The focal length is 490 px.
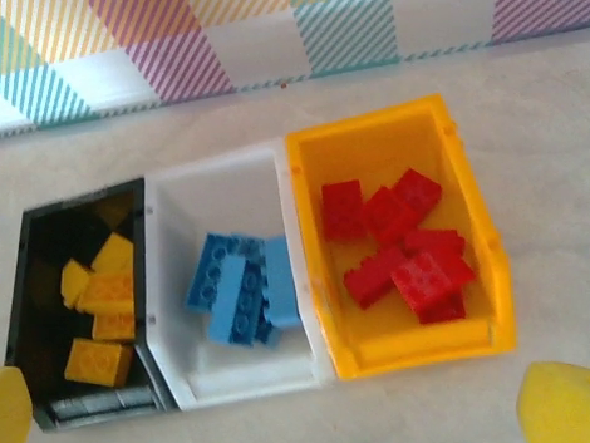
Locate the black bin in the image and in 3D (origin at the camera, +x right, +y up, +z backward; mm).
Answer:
(21, 291), at (-223, -57, -389)

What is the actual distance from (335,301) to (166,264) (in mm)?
133

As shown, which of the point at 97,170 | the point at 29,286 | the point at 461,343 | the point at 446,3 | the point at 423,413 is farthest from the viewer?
the point at 97,170

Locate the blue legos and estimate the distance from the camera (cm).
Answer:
[242,291], 36.6 cm

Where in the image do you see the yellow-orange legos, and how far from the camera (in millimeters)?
[101,304], 401 millimeters

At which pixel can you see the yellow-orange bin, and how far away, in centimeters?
[370, 139], 37.5 centimeters

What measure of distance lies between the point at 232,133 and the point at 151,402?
26.4 centimetres

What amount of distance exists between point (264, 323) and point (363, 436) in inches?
4.19

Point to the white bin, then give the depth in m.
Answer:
[244, 368], 0.352 m

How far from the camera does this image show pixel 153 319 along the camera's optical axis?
0.350 m

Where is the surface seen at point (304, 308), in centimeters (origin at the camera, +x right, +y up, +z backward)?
(0.6, -5.6, -32.5)

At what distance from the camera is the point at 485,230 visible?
319mm

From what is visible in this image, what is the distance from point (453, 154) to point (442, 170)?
3.9 cm

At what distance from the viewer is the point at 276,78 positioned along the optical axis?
518 mm

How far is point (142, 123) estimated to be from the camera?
21.01 inches

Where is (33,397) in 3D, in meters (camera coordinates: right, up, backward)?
(-0.206, -0.138, -0.378)

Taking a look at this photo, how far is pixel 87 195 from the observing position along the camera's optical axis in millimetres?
410

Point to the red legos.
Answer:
[407, 260]

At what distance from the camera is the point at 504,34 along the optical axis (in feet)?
1.544

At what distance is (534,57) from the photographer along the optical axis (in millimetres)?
449

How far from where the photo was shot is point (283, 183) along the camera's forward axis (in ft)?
1.205

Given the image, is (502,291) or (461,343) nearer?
(502,291)
